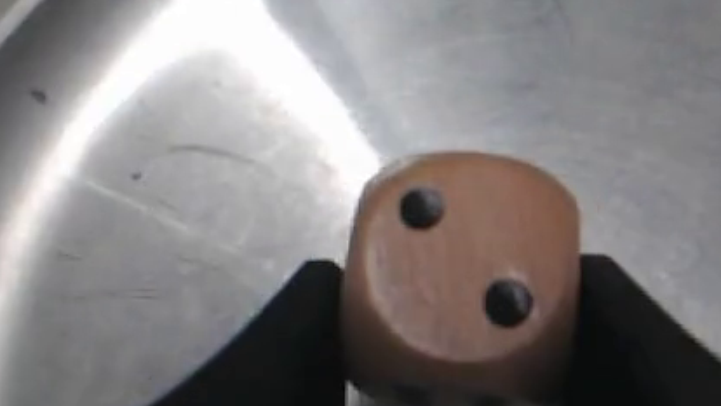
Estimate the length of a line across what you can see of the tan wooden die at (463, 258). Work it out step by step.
Actual size ~ 2.9 cm
Opposite edges: (450, 392), (475, 152)
Size in pixels = sqrt((475 - 450)**2 + (392 - 152)**2) = 241 px
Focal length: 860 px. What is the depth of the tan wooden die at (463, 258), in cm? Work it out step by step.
Distance from the camera = focal length * actual size / size in pixels = 860 * 2.9 / 241 = 10.3 cm
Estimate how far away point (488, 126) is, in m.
0.16
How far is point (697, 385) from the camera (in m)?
0.08
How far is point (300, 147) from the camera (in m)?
0.16
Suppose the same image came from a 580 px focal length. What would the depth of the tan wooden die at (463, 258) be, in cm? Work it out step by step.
Distance from the camera = focal length * actual size / size in pixels = 580 * 2.9 / 241 = 7.0 cm
